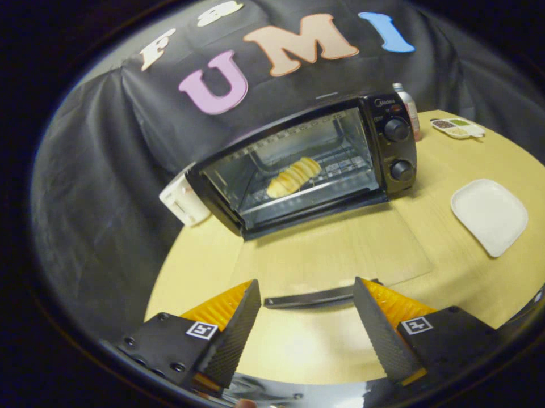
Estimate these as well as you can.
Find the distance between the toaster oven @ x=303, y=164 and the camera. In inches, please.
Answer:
12
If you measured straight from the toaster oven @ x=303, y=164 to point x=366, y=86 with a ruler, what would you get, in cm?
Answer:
56
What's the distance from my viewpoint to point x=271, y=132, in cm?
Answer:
23
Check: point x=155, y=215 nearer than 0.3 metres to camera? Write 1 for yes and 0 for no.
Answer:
0
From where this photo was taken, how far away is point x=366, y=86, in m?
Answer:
0.50
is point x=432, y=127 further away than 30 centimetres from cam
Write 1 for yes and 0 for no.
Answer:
1
